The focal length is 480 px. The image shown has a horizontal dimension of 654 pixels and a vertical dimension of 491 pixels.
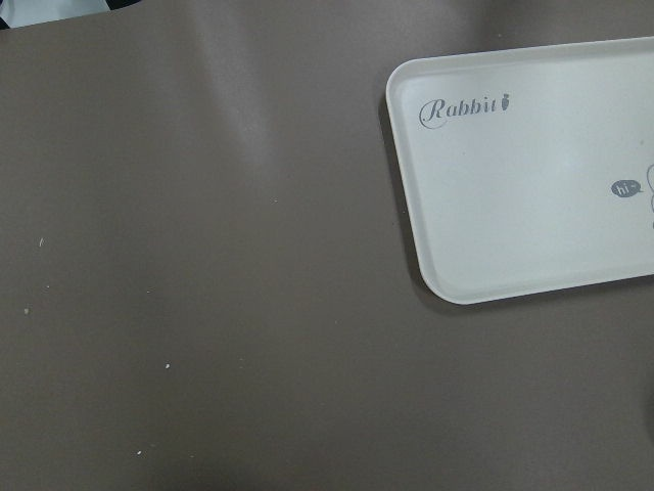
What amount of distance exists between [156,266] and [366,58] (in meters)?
0.260

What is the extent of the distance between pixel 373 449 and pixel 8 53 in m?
0.452

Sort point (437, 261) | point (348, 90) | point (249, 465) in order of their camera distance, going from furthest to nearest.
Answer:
point (348, 90), point (437, 261), point (249, 465)

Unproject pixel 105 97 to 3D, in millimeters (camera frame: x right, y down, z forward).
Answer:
(-191, -130, 408)

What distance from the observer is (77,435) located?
351 millimetres

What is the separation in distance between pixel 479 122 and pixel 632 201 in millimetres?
152

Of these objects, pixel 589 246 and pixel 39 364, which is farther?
pixel 589 246

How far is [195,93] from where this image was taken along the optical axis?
1.361ft

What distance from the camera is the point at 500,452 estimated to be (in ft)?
1.210

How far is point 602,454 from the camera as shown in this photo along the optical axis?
0.374m

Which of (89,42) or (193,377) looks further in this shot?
(89,42)

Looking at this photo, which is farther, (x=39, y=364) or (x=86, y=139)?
(x=86, y=139)

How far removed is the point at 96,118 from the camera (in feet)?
1.325

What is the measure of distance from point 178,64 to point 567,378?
1.389ft

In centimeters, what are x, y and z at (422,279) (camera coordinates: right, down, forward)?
(7.9, 2.6, 39.3)

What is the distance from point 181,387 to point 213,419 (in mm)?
35

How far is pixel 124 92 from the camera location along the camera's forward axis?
41.0 centimetres

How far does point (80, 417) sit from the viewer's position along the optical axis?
1.160 ft

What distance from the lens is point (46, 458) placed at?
1.135 feet

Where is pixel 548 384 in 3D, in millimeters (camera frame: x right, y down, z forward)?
(178, 109, 383)

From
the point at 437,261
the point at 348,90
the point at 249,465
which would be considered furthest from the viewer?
the point at 348,90

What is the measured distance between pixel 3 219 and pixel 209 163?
170 millimetres

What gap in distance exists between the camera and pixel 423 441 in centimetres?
36.7
